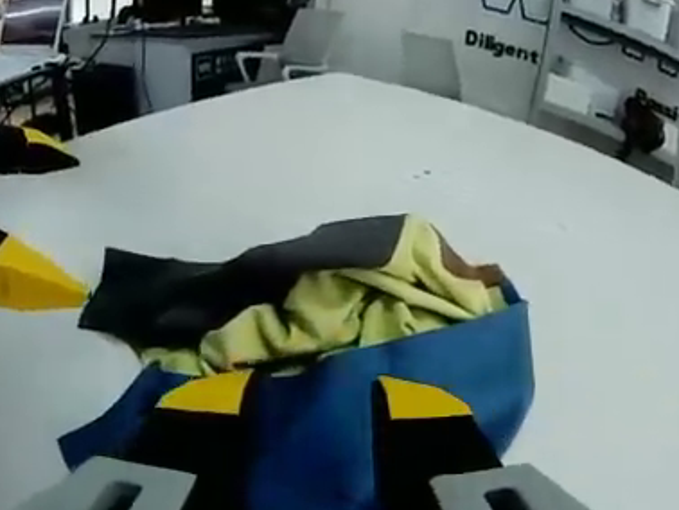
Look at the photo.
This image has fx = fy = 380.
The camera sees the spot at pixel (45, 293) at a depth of 122 millimetres.
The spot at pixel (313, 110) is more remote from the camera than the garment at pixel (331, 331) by 504 millimetres.
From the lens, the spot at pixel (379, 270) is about 231 millimetres away.
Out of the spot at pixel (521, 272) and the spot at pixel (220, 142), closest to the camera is the spot at pixel (521, 272).
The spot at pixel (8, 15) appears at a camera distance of 454 millimetres.
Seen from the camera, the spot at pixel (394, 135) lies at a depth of 643 millimetres.
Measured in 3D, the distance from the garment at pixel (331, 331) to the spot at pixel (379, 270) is 49 millimetres.
